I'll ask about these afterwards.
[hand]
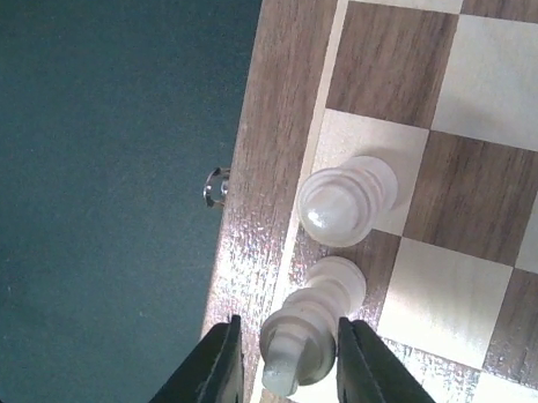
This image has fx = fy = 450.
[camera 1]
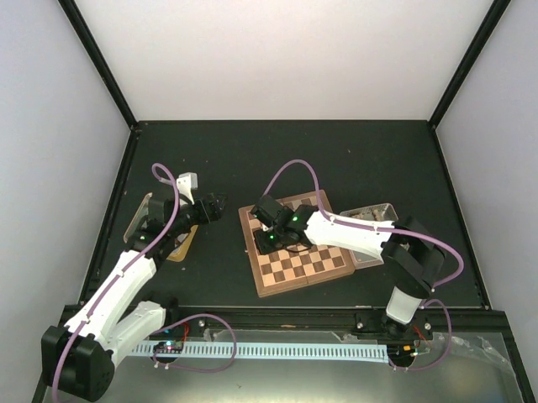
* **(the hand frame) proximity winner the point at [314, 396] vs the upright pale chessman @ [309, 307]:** The upright pale chessman @ [309, 307].
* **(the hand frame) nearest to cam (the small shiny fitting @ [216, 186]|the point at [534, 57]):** The point at [534, 57].
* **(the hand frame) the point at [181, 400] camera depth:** 6.2 cm.
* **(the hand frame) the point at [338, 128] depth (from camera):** 13.0 cm.
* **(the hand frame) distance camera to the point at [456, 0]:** 11.4 cm.
